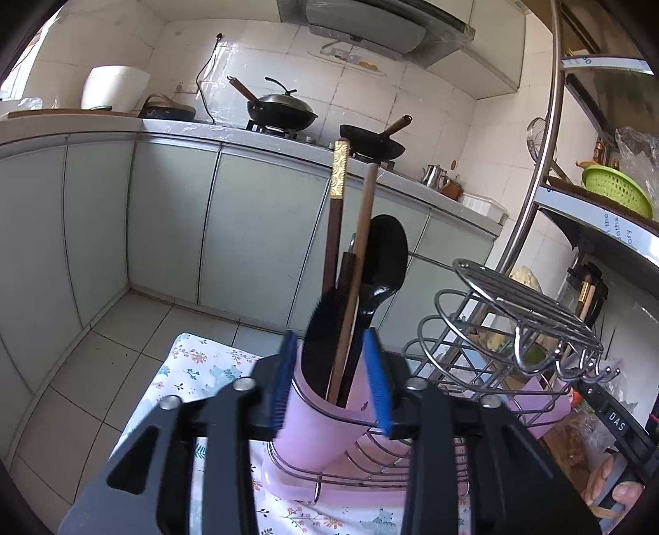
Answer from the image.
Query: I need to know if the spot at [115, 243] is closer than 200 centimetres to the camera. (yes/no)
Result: yes
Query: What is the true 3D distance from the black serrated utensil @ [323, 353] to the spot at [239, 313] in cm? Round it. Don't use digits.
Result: ninety-seven centimetres
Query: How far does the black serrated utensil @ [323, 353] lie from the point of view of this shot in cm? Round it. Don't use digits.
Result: fourteen centimetres
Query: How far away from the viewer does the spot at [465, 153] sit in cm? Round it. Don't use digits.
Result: one hundred twenty-five centimetres
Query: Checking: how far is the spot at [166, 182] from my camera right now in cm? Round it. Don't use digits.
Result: seventy-five centimetres
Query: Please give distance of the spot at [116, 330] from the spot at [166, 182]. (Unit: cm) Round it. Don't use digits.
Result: sixty-one centimetres
